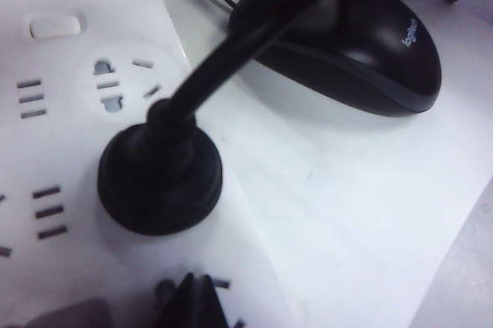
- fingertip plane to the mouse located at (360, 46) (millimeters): 88
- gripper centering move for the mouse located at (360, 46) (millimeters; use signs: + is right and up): [+60, +34]
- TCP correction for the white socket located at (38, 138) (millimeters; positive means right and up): [-52, +20]
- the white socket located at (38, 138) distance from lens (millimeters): 117
